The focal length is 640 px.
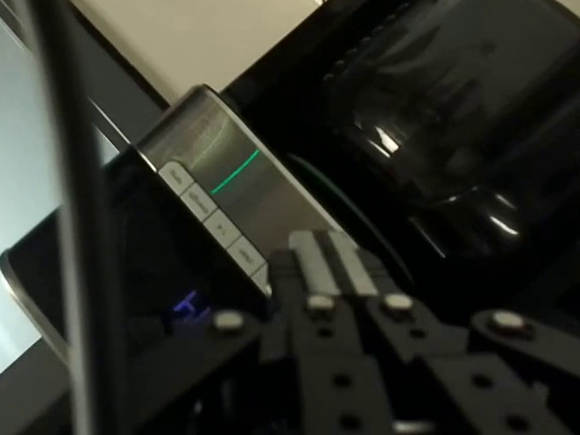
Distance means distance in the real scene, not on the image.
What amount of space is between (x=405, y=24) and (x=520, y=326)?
0.250 metres

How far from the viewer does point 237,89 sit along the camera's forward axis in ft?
1.179

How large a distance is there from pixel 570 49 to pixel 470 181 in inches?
3.91

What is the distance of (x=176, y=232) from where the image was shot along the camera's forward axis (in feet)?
0.940

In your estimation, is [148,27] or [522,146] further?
[148,27]

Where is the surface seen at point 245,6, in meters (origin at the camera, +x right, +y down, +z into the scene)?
(-0.049, -0.230, 0.697)

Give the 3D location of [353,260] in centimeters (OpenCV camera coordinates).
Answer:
(1.5, 1.0, 15.5)

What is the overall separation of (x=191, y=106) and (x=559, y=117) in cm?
15.4

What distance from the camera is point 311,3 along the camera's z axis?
67.0 cm

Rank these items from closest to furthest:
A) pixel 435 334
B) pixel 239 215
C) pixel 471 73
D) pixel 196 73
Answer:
1. pixel 435 334
2. pixel 239 215
3. pixel 471 73
4. pixel 196 73

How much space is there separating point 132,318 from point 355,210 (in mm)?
119

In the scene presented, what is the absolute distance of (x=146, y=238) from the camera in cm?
28.7

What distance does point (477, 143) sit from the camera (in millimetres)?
285

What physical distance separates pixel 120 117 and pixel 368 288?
58.6cm

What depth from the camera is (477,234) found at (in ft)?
0.847

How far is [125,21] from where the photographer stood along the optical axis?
2.357 feet

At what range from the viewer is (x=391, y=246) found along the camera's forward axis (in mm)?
324

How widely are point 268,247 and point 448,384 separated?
18.4 cm

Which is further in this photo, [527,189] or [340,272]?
[527,189]

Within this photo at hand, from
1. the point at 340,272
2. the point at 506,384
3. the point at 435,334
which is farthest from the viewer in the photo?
the point at 340,272

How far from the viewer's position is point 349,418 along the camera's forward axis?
0.092 meters

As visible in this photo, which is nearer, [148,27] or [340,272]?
[340,272]

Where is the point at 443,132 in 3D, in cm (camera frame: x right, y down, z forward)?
(7.3, -4.1, 32.2)
